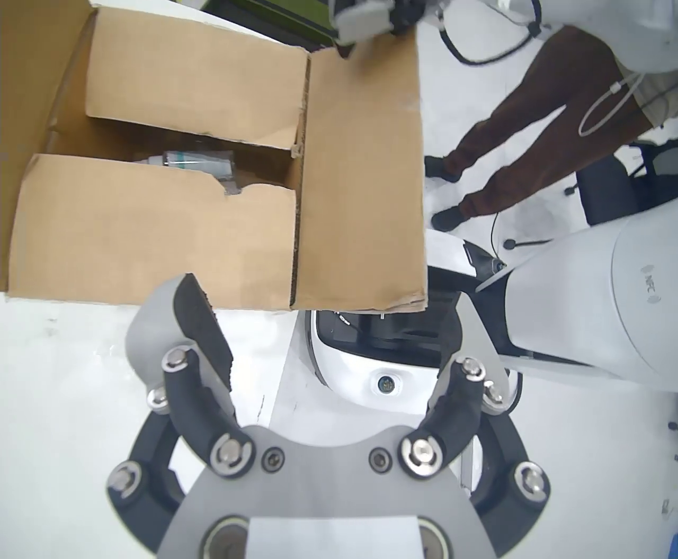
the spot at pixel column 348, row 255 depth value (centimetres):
22
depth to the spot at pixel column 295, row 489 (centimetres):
5
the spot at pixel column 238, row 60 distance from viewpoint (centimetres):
26
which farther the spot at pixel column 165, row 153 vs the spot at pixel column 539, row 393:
spot at pixel column 539, row 393
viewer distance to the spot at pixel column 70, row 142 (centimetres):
24
